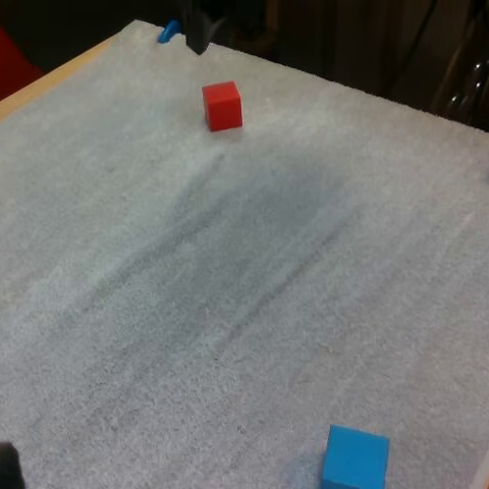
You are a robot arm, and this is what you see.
Find the true width of the red cube @ (222, 107).
[1] 1.4 inches
[2] 0.8 inches
[3] 0.5 inches
[1]
Where along the depth axis is the blue cube @ (356, 459), counting from the camera?
[1] 61.7 inches
[2] 15.1 inches
[3] 30.5 inches
[2]
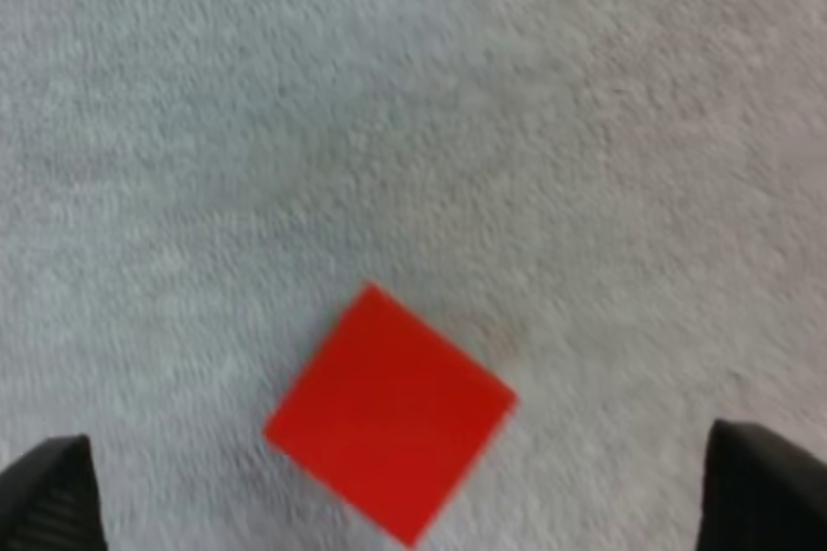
Where along the depth axis is the red cube, counting from the camera?
[1] 14.0 inches
[2] 7.7 inches
[2]
